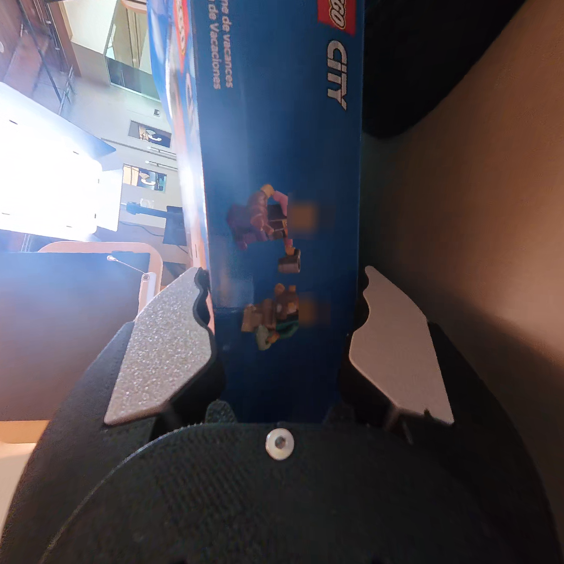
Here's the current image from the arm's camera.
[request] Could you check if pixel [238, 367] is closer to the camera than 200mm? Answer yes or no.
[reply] yes
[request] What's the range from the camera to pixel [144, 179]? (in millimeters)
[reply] roughly 4802mm
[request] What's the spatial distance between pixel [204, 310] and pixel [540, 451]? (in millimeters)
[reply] roughly 130mm
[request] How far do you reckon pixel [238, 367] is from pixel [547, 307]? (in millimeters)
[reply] roughly 117mm
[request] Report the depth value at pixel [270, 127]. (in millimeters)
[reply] roughly 95mm
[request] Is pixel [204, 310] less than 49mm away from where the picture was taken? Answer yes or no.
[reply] no
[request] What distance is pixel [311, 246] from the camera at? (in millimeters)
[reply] roughly 107mm
